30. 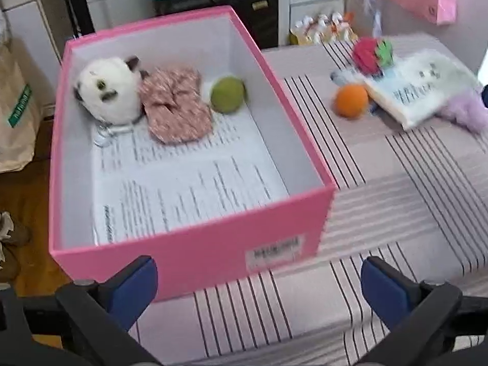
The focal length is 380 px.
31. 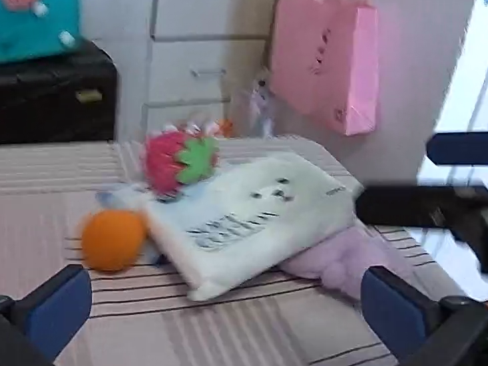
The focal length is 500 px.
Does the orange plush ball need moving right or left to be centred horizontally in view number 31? Right
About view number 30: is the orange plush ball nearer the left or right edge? Right
